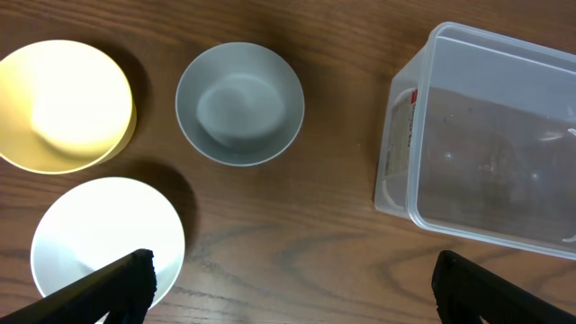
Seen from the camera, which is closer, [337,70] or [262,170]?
[262,170]

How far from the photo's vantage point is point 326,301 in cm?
30.9

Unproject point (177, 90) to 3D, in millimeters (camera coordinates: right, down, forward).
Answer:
(-103, -67, 269)

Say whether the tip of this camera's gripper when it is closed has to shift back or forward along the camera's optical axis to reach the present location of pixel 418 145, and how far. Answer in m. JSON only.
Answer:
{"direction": "forward", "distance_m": 0.141}

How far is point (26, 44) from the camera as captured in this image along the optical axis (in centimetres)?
29.6

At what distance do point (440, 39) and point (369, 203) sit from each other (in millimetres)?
179

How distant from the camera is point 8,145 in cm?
25.2

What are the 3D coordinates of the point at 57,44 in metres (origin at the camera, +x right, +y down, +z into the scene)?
(-0.207, -0.105, 0.257)

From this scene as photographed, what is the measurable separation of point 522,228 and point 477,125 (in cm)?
13.6

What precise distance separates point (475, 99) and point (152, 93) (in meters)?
0.382

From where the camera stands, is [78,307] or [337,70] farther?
[337,70]

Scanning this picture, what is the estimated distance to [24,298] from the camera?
0.882 feet

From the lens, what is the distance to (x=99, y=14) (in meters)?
0.310

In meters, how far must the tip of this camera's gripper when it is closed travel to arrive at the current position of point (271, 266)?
0.224

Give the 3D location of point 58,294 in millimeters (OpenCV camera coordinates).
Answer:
(-51, 29, 64)

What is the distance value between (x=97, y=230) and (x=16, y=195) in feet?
0.271

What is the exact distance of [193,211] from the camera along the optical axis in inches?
11.81

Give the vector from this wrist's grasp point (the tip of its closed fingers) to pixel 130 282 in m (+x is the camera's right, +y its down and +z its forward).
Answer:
(-0.044, 0.000, -0.013)

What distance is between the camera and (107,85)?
0.961 ft

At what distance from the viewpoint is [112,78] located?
28.2 cm

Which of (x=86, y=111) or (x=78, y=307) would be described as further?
(x=86, y=111)

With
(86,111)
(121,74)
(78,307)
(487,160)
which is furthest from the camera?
(487,160)

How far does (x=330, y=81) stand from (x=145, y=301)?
11.78 inches

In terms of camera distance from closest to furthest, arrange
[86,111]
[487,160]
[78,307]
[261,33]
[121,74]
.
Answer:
[78,307] → [121,74] → [86,111] → [261,33] → [487,160]

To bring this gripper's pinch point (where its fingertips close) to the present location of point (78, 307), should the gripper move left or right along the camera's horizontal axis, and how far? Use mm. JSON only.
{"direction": "left", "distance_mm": 46}

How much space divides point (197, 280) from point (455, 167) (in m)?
0.318

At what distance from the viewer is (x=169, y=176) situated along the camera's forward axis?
30.1 centimetres
